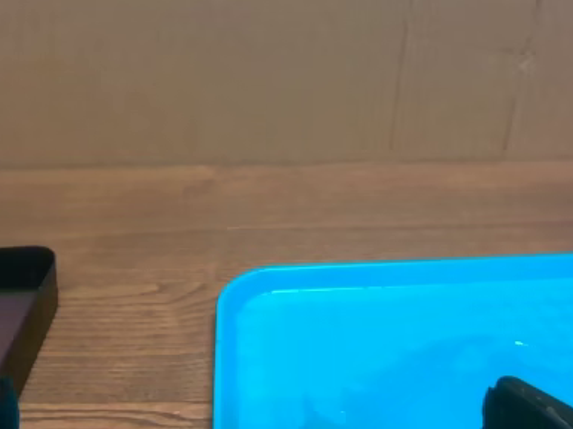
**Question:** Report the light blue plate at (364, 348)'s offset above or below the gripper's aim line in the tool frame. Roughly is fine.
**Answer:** 15 centimeters down

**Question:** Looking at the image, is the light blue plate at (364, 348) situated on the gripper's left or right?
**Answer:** right

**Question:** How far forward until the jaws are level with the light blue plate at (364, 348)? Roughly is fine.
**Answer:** 19 centimeters

